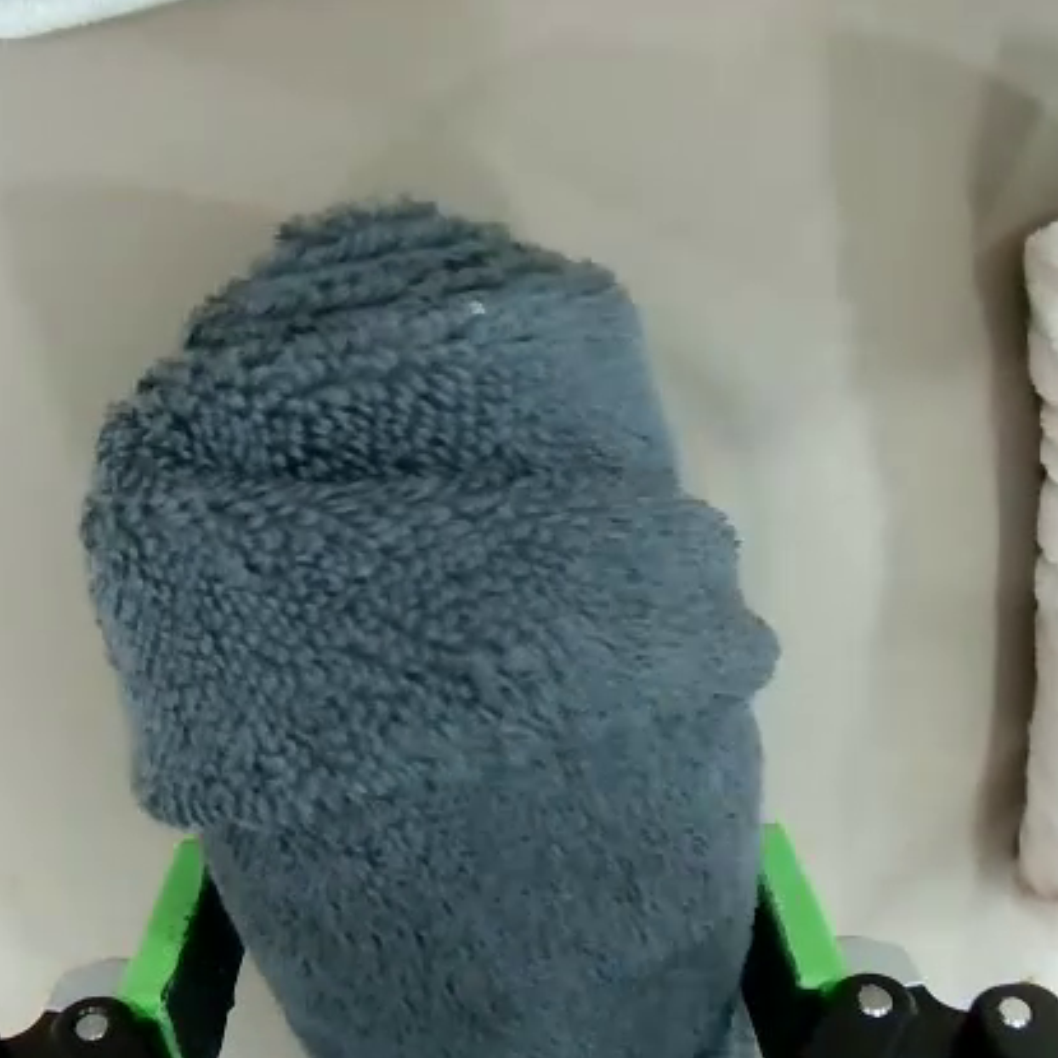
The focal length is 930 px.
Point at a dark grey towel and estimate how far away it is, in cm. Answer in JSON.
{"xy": [442, 743], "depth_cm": 8.2}
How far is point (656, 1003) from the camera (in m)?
0.10
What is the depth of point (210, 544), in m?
0.08
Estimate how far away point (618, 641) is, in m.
0.09
